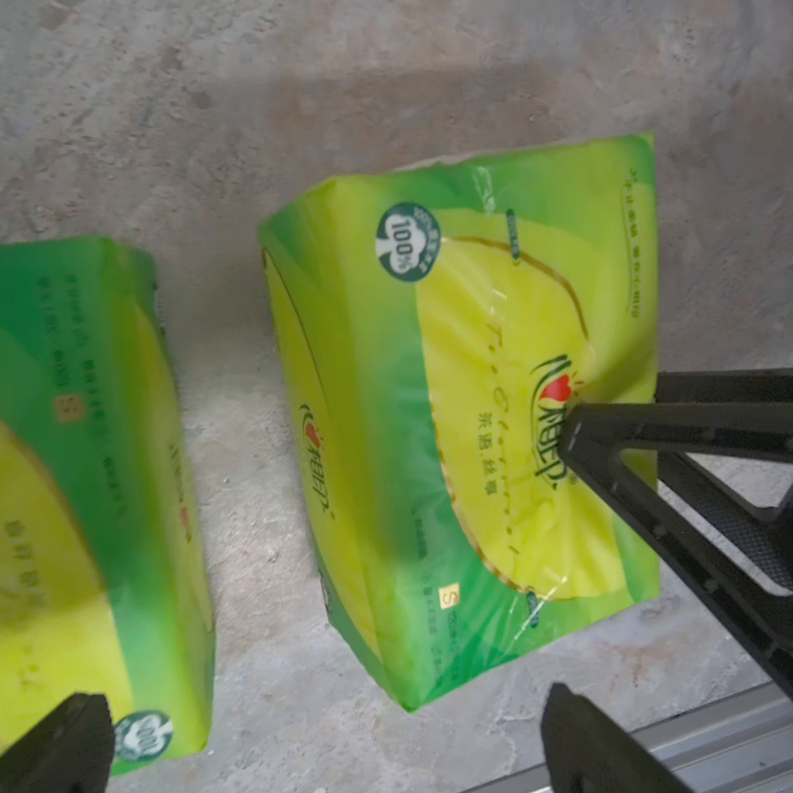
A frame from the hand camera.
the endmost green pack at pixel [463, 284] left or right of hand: right
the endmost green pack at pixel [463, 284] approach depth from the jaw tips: 6.1 centimeters
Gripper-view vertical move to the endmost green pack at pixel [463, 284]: up
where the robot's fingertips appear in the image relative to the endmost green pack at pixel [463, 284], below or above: below
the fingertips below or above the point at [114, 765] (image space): above
